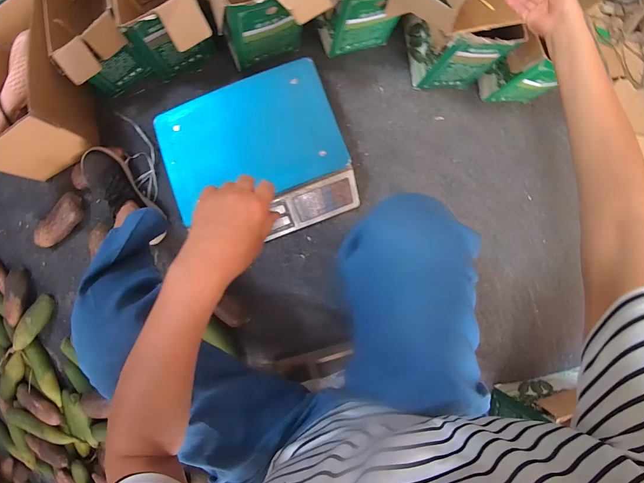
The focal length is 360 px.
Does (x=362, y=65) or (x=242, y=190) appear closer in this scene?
(x=242, y=190)

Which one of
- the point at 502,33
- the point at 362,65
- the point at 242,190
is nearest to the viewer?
the point at 242,190

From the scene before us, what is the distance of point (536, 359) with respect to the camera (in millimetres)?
810

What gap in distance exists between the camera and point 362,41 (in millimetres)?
684

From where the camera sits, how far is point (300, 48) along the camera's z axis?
72.8 centimetres

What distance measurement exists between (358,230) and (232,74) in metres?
0.551

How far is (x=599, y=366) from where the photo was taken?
19.8cm

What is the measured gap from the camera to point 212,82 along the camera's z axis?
0.728 meters

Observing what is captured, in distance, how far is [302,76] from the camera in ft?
2.063

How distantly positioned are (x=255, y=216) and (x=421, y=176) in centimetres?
52.2

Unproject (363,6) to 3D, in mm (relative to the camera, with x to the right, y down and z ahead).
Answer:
(61, -402, 524)

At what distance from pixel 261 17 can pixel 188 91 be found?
0.291 meters

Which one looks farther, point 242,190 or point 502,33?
point 502,33

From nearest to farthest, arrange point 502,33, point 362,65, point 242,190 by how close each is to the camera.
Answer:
point 242,190 → point 502,33 → point 362,65

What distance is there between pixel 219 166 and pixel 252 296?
27.2 cm

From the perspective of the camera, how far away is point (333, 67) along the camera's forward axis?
2.409 feet

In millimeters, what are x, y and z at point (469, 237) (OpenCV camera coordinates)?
(145, -2, 337)

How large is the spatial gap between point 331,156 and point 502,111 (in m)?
0.454

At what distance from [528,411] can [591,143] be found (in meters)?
0.636

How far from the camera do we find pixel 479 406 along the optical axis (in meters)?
0.424

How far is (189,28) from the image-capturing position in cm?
48.8

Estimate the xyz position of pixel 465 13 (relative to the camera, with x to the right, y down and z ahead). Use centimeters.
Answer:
(22.0, -36.4, 46.0)
